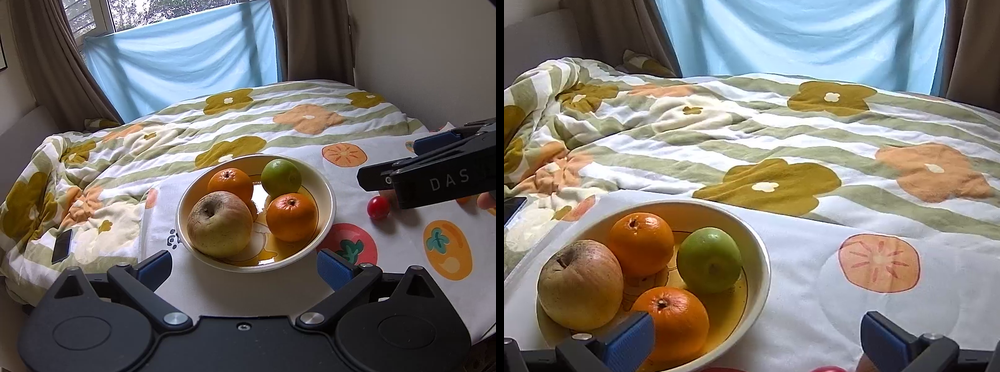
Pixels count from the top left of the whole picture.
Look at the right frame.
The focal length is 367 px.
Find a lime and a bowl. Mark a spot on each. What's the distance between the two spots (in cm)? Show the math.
Lime: pixel (709, 261), depth ≈ 27.8 cm
Bowl: pixel (758, 271), depth ≈ 29.2 cm
Gap across the image ≈ 3.8 cm
Depth gap = 29.2 - 27.8 = 1.4 cm
Straight-line distance = √(gap across the image² + depth gap²) = √(3.8² + 1.4²) = 4.0 cm
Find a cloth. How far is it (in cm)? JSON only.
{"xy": [809, 285], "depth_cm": 31.6}
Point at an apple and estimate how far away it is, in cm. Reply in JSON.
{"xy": [581, 283], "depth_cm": 23.9}
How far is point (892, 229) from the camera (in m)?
0.633
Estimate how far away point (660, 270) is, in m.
0.312
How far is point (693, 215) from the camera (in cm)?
35.5
